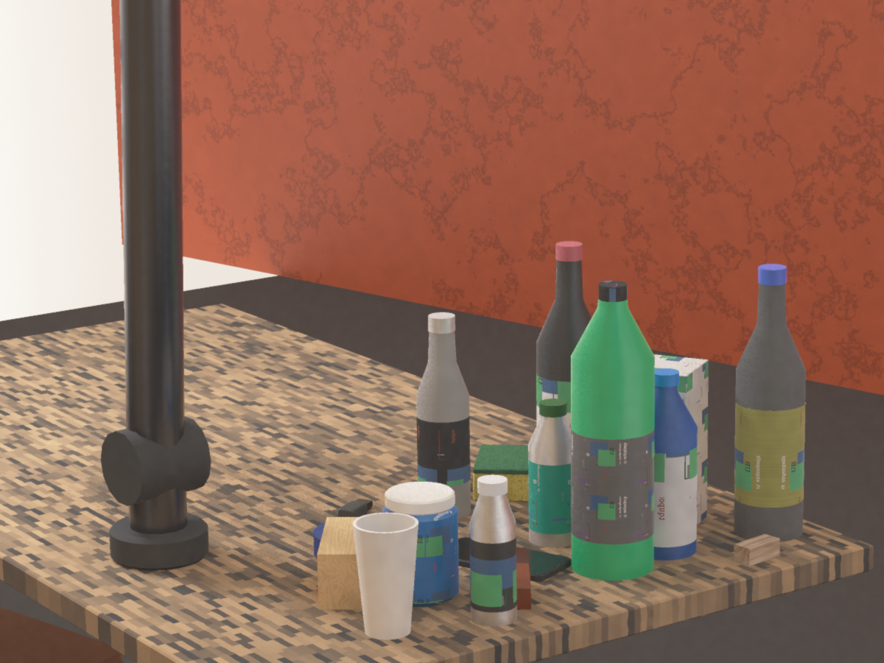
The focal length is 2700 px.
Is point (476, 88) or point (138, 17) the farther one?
point (476, 88)

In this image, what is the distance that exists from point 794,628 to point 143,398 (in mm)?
2461

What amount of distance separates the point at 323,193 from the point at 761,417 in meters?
4.948

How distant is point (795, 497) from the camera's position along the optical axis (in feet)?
9.719

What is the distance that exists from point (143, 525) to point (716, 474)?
325.4 cm

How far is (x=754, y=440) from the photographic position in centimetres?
294.1

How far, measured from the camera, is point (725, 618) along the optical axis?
513.7 centimetres

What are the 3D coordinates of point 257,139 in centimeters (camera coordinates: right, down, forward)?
(-54.2, -56.4, 794.6)

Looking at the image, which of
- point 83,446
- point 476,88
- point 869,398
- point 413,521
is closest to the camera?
point 413,521

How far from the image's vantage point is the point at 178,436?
2.899 meters

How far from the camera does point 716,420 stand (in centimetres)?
644.5

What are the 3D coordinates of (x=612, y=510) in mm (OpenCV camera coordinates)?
(179, 188, 2832)

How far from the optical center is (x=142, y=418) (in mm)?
2880

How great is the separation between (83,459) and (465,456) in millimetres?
531

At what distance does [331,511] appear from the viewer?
3092 millimetres

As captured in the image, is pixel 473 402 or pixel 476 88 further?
pixel 476 88

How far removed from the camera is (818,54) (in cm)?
657.2
